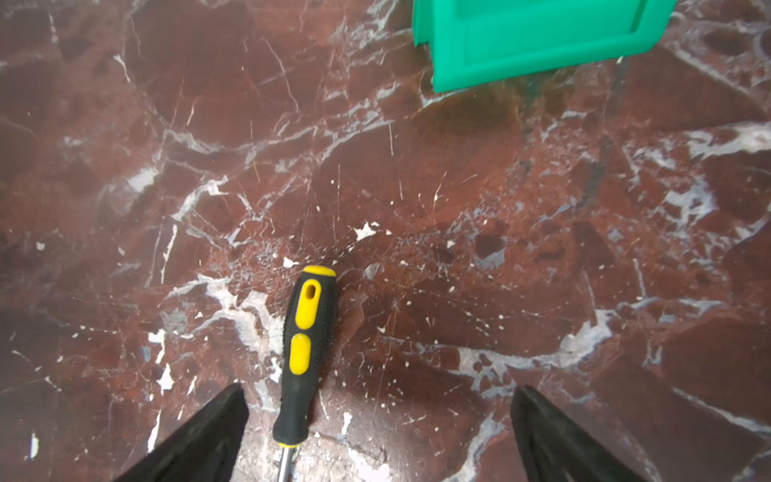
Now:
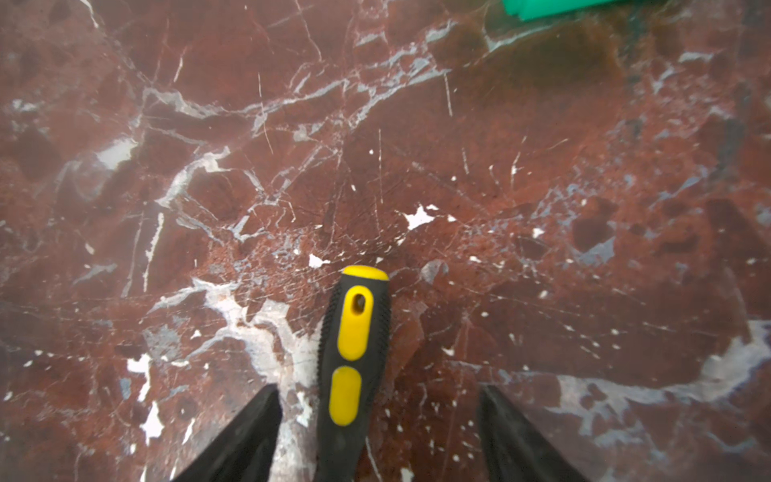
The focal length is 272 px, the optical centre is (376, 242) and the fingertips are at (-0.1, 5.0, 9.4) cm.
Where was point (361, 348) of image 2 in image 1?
[311, 321]
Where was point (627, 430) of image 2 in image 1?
[504, 387]
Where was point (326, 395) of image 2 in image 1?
[288, 355]
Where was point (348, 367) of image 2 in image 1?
[302, 334]
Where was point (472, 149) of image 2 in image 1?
[406, 181]
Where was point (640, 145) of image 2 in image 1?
[528, 180]
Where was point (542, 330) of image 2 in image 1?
[449, 315]
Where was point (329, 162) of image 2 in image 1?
[301, 189]
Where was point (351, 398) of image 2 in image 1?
[304, 355]
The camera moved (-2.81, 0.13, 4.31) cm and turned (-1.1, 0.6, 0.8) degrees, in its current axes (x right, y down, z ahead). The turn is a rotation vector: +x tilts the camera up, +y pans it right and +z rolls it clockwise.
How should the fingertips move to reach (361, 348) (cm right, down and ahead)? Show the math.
Same point in image 1: (311, 321)
Lens distortion: small
Corrected for the turn = (311, 321) rotated by (1.1, -0.6, -0.8) degrees = (309, 316)
Shift in x = 309 − 361 = -52 px
Pixels from centre = 309 − 376 = -67 px
Depth = (focal length × move right − pixels from centre × move ahead) / shift = (272 × (-2.81) − (-67) × 4.31) / (-52) = (-764.32 − (-288.77)) / (-52) = -475.55 / (-52) = 9.1 cm
Right of the camera ≈ -0.5 cm
Down from the camera ≈ 3.3 cm
From the fingertips = (right, down, depth) − fingertips = (-0.5, 3.3, 9.1) − (-0.1, 5.0, 9.4) = (-0.4, -1.7, -0.3) cm
Would closing now pinch that exact spot? maybe
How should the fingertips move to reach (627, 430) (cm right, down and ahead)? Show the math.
Same point in image 1: (504, 387)
Lens distortion: small
Corrected for the turn = (504, 387) rotated by (1.1, -0.6, -0.8) degrees = (501, 378)
Shift in x = 501 − 627 = -126 px
Pixels from centre = 501 − 376 = 125 px
Depth = (focal length × move right − pixels from centre × move ahead) / shift = (272 × (-2.81) − 125 × 4.31) / (-126) = (-764.32 − 538.75) / (-126) = -1303.07 / (-126) = 10.3 cm
Right of the camera ≈ 9.6 cm
Down from the camera ≈ 6.7 cm
From the fingertips = (right, down, depth) − fingertips = (9.6, 6.7, 10.3) − (-0.1, 5.0, 9.4) = (9.7, 1.7, 0.9) cm
Would closing now pinch that exact spot? no
